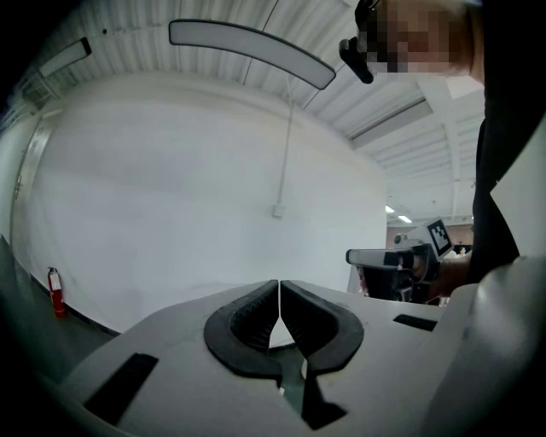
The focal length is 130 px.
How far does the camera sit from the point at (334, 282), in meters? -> roughly 1.210 m
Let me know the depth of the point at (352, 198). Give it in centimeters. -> roughly 139.1 cm
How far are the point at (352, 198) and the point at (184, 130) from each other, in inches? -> roughly 71.3 in
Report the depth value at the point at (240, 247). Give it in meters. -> roughly 0.893 m
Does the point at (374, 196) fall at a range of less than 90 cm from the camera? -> no
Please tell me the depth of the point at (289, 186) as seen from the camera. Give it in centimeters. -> roughly 107.5 cm
